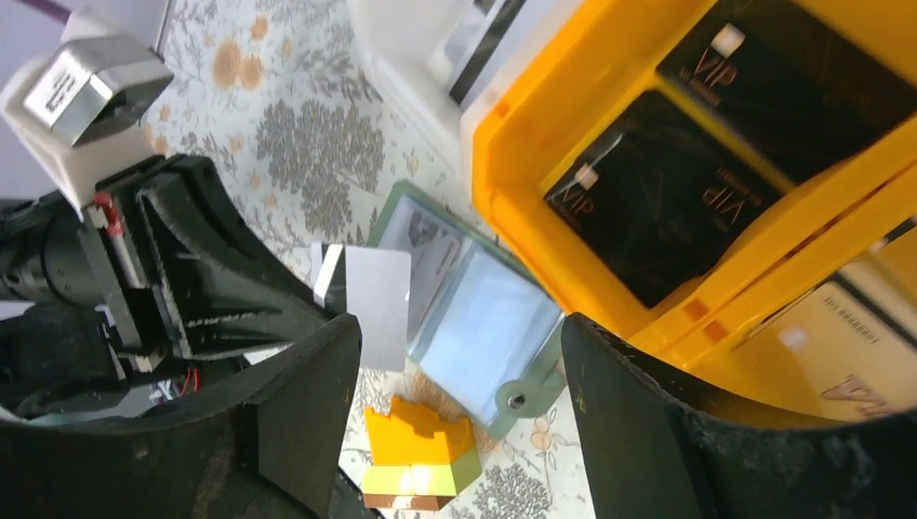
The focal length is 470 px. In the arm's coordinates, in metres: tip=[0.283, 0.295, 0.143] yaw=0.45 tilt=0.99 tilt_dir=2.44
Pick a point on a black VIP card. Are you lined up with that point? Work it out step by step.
Black VIP card: pixel (658, 197)
Spot straight below the gripper: (566, 300)
Error right in the picture: about 0.037 m
Error up in the picture: about 0.051 m
Picture right, in the arm's axes = (cos(yaw), sin(yaw)) = (cos(0.45), sin(0.45)) = (0.900, 0.435)
Picture up, in the arm's axes = (-sin(yaw), cos(yaw)) = (-0.435, 0.900)
Move = error right * picture right + error up * picture up = 0.037 * (0.900, 0.435) + 0.051 * (-0.435, 0.900) = (0.011, 0.062) m
Goal = tip + move = (0.283, 0.295) + (0.011, 0.062) = (0.294, 0.357) m
Distance to move = sqrt(0.011^2 + 0.062^2) = 0.063 m
Lined up (within 0.02 m)? 0.063 >= 0.02, so no
